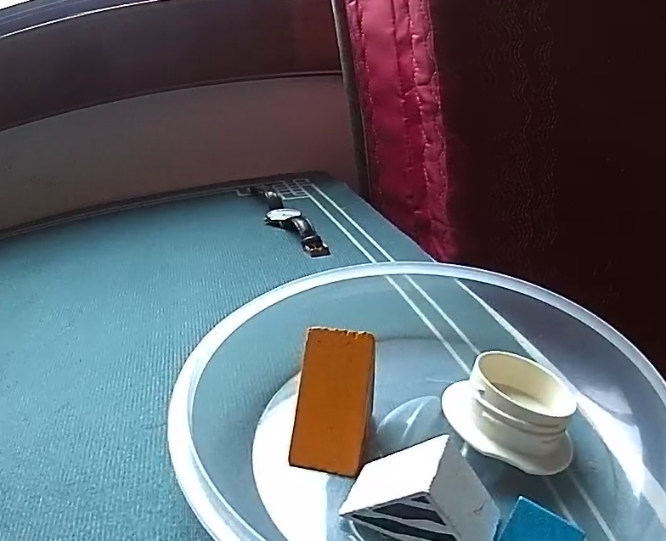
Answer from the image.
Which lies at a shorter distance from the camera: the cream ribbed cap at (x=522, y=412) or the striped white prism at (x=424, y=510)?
the striped white prism
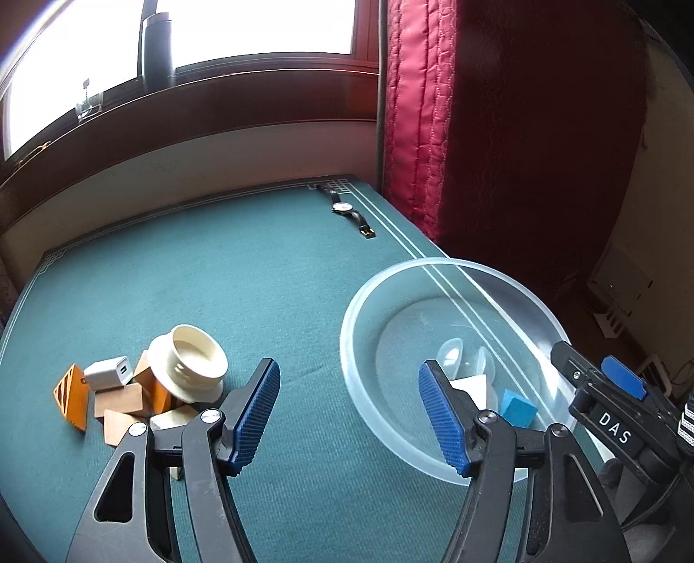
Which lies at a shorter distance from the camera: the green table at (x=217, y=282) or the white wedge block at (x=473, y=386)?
the white wedge block
